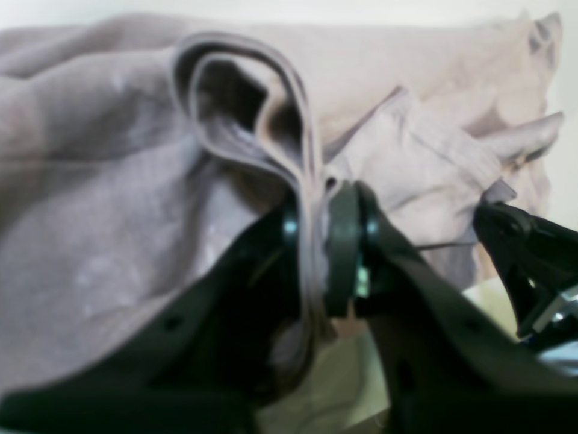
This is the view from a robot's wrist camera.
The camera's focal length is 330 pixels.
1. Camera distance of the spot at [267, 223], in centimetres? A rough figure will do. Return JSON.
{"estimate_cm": 10}
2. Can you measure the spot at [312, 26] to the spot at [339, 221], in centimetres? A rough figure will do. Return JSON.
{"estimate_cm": 13}
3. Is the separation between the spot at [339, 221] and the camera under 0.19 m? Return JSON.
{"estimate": true}
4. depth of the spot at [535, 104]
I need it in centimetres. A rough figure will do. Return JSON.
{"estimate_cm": 24}
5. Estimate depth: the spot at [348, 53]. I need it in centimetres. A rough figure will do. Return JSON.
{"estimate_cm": 18}
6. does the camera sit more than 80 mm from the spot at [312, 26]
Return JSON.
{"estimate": true}
